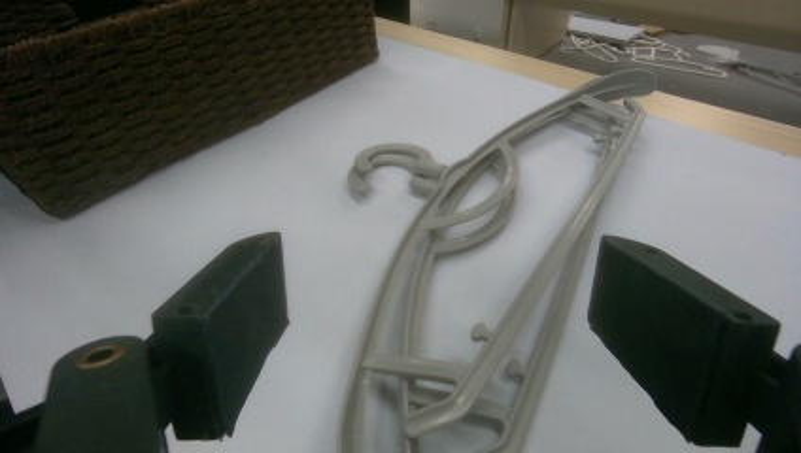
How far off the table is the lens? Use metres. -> 0.215 metres.
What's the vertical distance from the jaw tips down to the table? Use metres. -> 0.130 metres.
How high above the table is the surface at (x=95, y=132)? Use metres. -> 0.055 metres.
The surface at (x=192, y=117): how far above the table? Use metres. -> 0.034 metres.
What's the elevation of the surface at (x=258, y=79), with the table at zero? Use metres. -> 0.040 metres.
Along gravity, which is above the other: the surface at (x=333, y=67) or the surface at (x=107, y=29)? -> The surface at (x=107, y=29).
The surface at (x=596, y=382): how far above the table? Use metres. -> 0.000 metres.
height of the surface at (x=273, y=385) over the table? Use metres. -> 0.000 metres.
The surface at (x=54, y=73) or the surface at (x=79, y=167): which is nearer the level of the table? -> The surface at (x=79, y=167).
